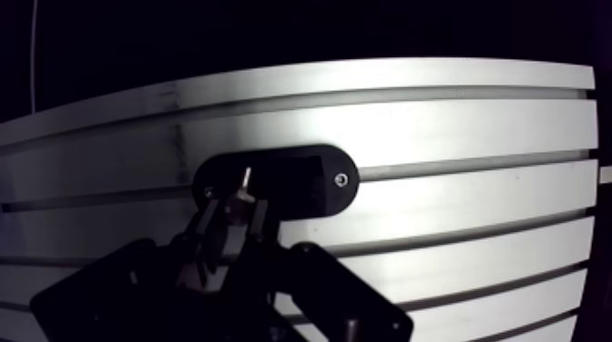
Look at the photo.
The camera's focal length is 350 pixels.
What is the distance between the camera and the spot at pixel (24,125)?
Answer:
0.216 m
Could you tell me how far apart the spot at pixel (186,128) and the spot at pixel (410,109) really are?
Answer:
0.145 m
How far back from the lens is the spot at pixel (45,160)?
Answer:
0.220 m
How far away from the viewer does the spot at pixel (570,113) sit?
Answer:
0.212 m
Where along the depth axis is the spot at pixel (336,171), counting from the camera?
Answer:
0.209 m
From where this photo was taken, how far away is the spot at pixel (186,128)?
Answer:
0.217 m
